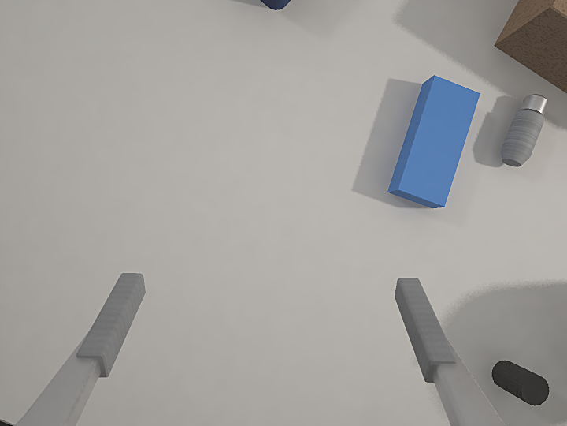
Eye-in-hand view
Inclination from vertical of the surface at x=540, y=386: 90 deg
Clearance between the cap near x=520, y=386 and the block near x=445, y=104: 11.0 centimeters
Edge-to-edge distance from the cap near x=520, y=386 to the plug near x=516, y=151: 12.6 centimeters
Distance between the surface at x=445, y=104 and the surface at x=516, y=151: 5.5 centimeters
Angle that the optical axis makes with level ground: 83 deg
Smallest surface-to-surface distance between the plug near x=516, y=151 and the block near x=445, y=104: 2.9 centimeters
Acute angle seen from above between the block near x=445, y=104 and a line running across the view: 71 deg
